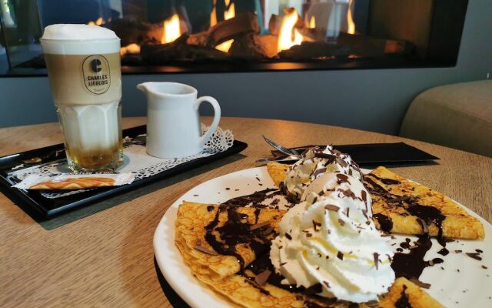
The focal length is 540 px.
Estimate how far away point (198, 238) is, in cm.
38.2
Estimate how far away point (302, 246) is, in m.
0.357
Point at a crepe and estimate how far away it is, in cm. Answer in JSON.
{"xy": [403, 207], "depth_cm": 43.1}
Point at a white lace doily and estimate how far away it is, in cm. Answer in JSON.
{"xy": [132, 160], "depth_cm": 54.0}
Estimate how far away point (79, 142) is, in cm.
50.3
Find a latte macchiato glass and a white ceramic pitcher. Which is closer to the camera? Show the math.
Latte macchiato glass: at (87, 94), depth ≈ 48.6 cm
White ceramic pitcher: at (175, 119), depth ≈ 53.8 cm
Comparison: 48.6 < 53.8
Closer to the camera: latte macchiato glass
